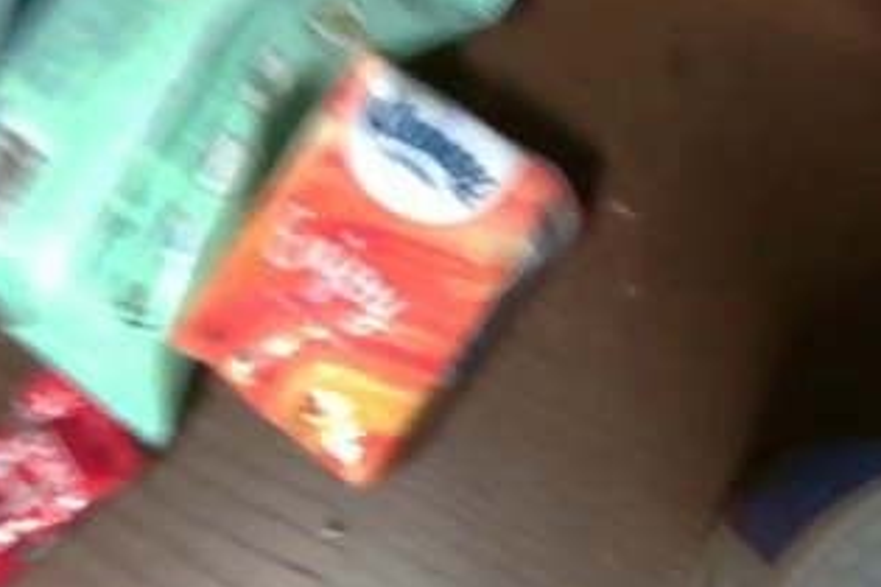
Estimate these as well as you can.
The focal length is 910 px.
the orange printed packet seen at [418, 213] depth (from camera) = 17.7cm
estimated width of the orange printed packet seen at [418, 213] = 7.2cm
